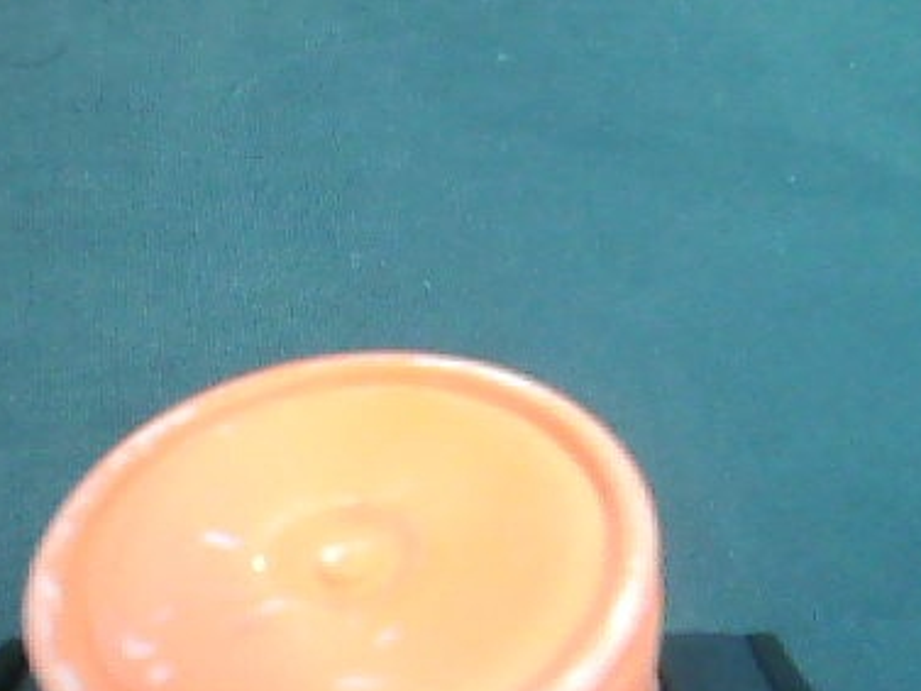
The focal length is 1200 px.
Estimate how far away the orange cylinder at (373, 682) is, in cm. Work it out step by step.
True span ≈ 4.0 cm
Edge pixels: (40, 682), (655, 682)
Span in pixels = 655 − 40 = 615 px
Distance from the camera = focal length × true span / span in pixels = 1200 × 4.0 / 615 = 7.8 cm
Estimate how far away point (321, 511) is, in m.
0.089
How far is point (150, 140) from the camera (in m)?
0.621
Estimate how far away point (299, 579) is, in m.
0.084
